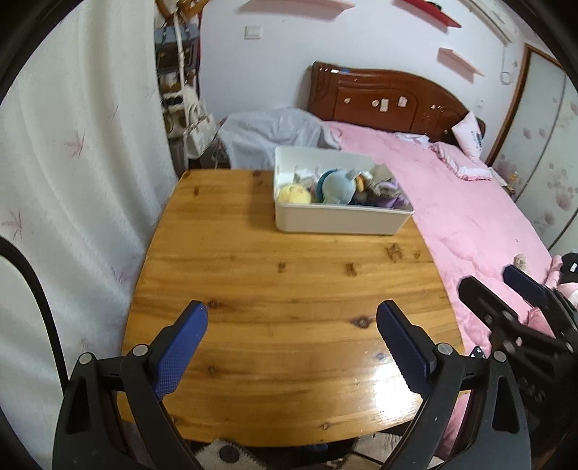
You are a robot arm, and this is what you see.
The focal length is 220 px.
Operator: Does the gap between the lens and the point at (x=257, y=242) exceed 80 cm?
Robot: No.
Operator: How far do you reckon the point at (x=170, y=314) is from the point at (x=244, y=171) (centimeters)? Leave out the unit.
Robot: 43.8
Operator: Would the point at (x=129, y=167) be more than 20 cm from the camera in this shot?
Robot: Yes.
Operator: Can you tell how far the point at (x=167, y=69) is from the camera (centimeters)? Leave out the unit.
Robot: 57.7
Operator: So is the point at (x=244, y=171) further from the camera than 100 cm, would you say?
Robot: No.
Operator: Next: the point at (x=447, y=137) or the point at (x=170, y=314), which is closer to the camera?
Robot: point at (x=170, y=314)
